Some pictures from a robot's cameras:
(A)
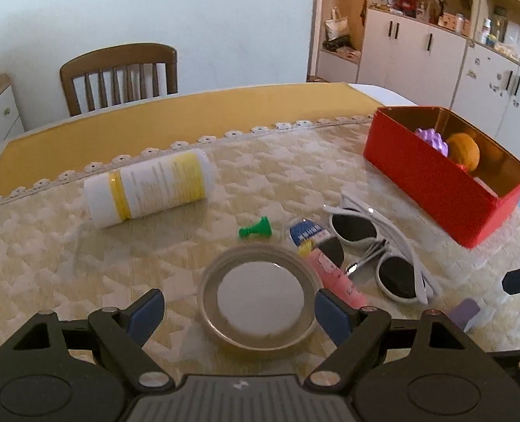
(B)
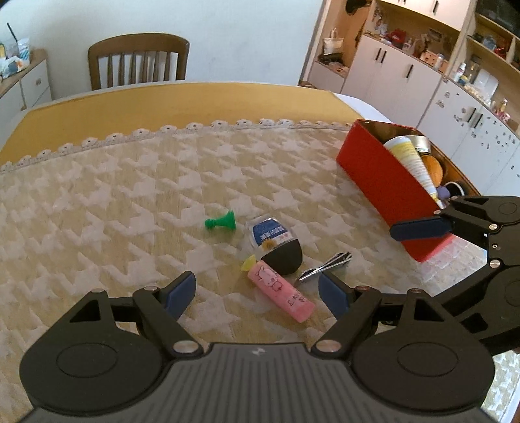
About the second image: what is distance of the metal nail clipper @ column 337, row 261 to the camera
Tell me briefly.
Looks like 19.3 cm.
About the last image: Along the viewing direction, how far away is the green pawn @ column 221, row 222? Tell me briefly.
19.7 cm or so.
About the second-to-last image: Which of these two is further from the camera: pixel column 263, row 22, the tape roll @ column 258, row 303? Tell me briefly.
Probably pixel column 263, row 22.
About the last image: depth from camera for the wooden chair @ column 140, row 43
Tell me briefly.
Around 68.8 cm.
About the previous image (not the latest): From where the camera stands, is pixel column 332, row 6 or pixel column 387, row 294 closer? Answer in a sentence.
Pixel column 387, row 294 is closer to the camera.
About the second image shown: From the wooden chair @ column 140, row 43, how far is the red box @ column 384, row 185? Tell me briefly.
roughly 98.6 cm
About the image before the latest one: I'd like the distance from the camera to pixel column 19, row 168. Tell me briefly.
Approximately 29.5 cm.
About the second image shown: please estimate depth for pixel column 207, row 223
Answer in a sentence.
It's about 19.6 cm away.
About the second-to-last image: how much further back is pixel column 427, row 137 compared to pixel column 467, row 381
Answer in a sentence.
Pixel column 427, row 137 is 25.3 cm farther back.
